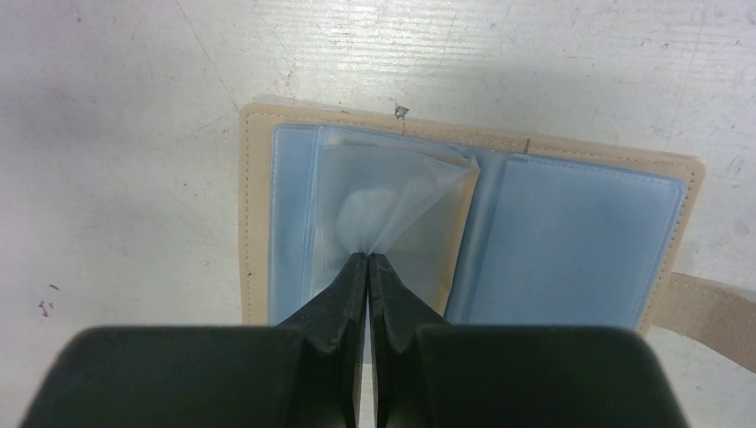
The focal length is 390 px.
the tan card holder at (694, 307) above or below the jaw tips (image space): Below.
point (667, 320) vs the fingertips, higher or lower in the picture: Lower.
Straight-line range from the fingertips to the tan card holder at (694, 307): 12cm.
